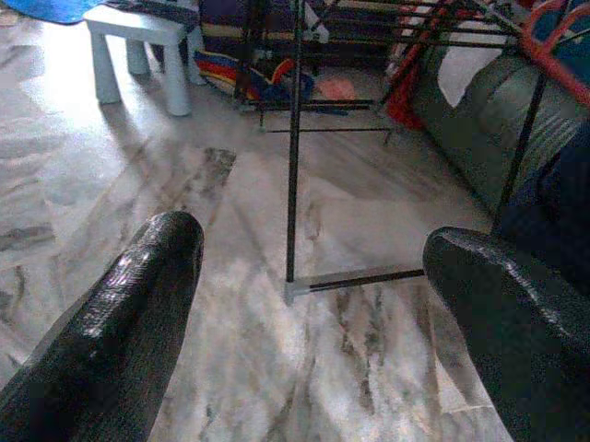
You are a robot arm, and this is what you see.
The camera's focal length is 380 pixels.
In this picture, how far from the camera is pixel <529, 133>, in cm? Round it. 81 cm
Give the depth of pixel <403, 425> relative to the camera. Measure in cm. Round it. 71 cm
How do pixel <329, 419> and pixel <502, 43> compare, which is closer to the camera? Pixel <329, 419>
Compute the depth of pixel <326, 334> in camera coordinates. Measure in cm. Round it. 81 cm
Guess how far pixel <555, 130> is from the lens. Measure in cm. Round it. 86 cm
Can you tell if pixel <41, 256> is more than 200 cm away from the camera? No
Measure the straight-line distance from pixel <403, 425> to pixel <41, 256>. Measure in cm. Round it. 85 cm
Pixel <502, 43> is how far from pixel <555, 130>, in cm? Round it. 23 cm
